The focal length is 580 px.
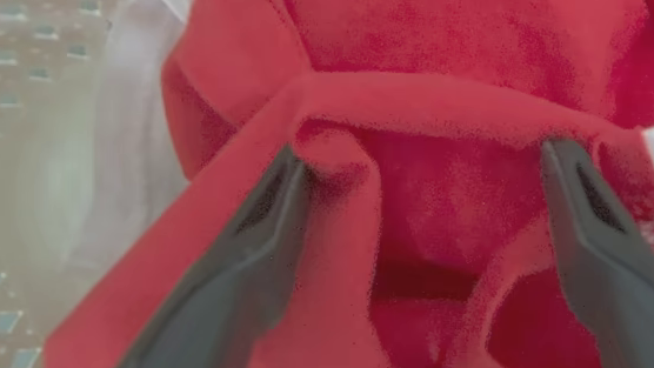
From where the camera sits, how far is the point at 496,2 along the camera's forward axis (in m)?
0.13

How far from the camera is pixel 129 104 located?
0.17 metres

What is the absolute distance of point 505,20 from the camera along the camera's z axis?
0.13 m

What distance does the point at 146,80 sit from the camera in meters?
0.17

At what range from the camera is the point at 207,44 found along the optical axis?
0.14 m

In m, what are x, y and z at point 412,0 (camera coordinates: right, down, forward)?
(0.020, -0.044, 0.135)

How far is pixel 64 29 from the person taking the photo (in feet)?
0.49

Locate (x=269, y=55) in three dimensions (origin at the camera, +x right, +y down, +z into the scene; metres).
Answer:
(-0.013, -0.029, 0.133)

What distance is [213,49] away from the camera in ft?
0.44

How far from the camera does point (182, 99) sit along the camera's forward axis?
148 mm

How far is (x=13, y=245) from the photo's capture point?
16.0 centimetres
